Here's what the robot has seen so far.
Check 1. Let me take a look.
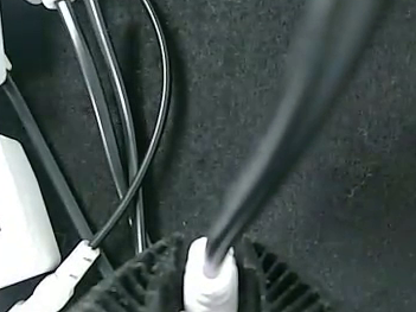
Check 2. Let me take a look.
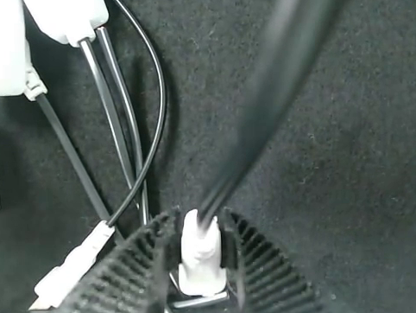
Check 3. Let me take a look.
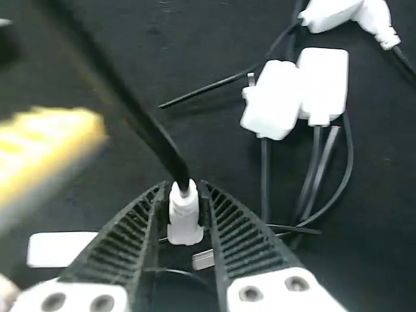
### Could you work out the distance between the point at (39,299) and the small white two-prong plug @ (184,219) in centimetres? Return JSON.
{"estimate_cm": 6.0}

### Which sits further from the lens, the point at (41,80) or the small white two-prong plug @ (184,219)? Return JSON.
{"estimate": "point at (41,80)"}

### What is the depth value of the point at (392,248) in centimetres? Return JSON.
{"estimate_cm": 19.2}

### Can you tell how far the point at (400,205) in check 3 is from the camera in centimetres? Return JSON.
{"estimate_cm": 19.9}

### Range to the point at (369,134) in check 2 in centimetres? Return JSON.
{"estimate_cm": 16.8}

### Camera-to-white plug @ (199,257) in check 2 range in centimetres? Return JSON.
{"estimate_cm": 11.8}

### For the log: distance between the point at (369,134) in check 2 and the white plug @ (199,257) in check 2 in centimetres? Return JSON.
{"estimate_cm": 9.7}

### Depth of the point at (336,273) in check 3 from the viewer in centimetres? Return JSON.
{"estimate_cm": 19.2}

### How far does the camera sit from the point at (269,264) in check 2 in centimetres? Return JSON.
{"estimate_cm": 10.2}

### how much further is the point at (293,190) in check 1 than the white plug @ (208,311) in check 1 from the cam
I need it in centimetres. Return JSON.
{"estimate_cm": 6.0}

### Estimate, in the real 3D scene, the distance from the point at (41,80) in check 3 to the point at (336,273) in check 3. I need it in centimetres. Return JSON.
{"estimate_cm": 26.9}

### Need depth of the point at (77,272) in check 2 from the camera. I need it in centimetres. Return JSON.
{"estimate_cm": 17.0}

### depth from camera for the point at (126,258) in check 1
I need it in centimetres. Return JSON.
{"estimate_cm": 18.8}

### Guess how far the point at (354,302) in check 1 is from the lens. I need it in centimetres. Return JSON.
{"estimate_cm": 17.4}

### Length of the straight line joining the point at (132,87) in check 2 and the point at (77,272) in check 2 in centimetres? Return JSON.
{"estimate_cm": 8.6}

